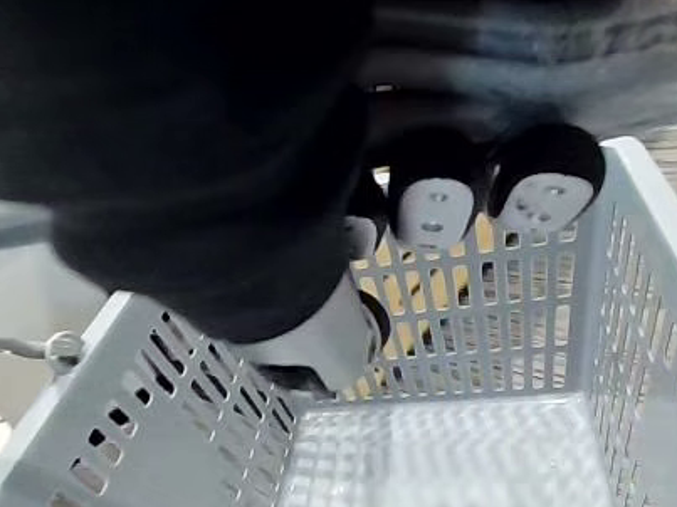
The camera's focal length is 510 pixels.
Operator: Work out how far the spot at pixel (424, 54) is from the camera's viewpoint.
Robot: Around 7.6 centimetres
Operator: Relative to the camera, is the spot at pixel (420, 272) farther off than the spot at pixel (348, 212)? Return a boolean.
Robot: True
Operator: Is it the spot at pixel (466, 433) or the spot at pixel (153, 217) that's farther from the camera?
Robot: The spot at pixel (466, 433)
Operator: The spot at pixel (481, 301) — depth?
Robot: Around 32.7 centimetres
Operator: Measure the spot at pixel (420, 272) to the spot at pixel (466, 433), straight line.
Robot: Around 12.6 centimetres
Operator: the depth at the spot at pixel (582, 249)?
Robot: Around 29.0 centimetres
